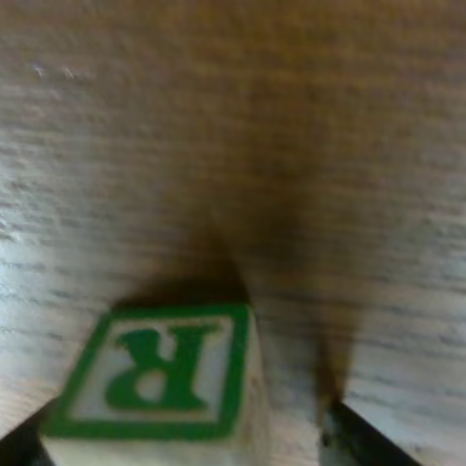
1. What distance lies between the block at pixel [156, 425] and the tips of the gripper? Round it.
My estimate: 3 cm.
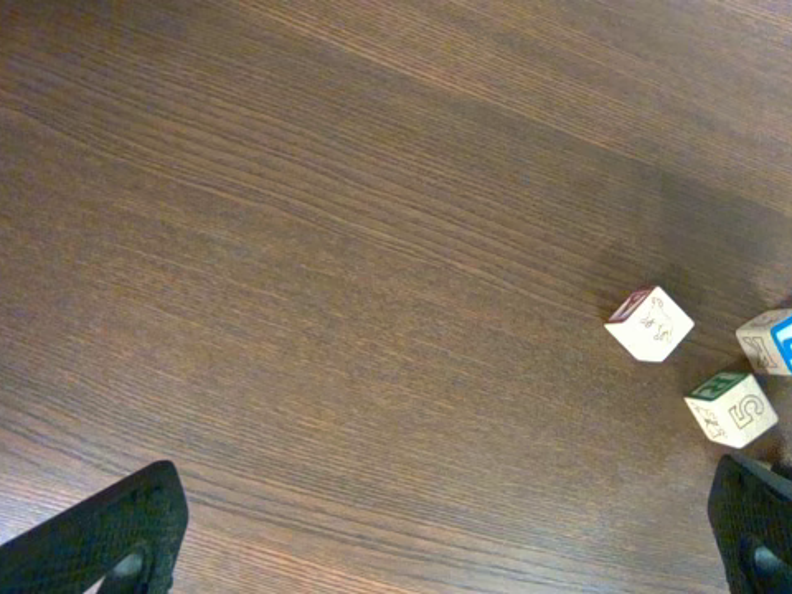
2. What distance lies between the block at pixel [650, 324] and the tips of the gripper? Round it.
My estimate: 23 cm.
